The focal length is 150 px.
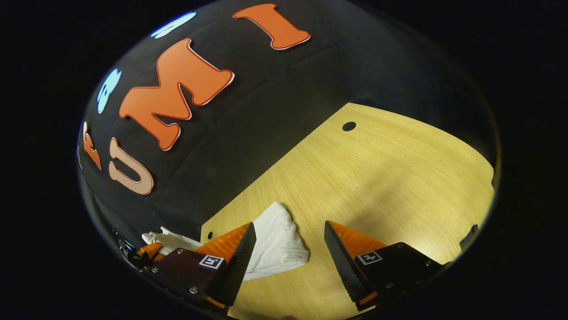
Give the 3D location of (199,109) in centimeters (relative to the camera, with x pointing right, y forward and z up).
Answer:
(-25.9, 34.3, 18.4)

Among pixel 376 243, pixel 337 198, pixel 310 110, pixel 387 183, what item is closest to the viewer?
pixel 376 243

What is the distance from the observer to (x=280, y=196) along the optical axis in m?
0.46

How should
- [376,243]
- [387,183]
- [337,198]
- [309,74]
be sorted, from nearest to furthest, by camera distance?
[376,243] → [387,183] → [337,198] → [309,74]

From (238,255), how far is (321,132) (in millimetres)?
517

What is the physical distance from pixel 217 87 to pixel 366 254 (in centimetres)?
48.1

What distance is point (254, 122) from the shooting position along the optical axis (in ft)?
1.46

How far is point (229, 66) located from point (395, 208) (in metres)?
0.57

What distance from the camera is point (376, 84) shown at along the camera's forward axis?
1.374 ft

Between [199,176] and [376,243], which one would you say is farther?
[199,176]

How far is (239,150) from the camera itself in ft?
1.61

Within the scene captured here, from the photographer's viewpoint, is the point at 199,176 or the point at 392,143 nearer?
the point at 392,143

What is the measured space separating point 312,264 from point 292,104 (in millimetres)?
529

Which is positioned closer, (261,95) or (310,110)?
(261,95)

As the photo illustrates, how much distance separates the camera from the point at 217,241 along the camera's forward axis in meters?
0.09

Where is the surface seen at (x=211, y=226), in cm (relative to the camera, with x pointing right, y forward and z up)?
(-39.0, 61.7, -38.3)

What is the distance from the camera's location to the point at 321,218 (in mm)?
312

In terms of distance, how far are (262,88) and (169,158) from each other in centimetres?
42.2

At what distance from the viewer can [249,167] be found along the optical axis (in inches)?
21.81

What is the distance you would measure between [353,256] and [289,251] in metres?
0.24

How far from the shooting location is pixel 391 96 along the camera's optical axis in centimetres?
40.9

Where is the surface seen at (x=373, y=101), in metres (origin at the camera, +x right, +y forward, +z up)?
(0.386, 0.475, 0.306)

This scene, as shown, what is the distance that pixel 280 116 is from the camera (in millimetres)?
462
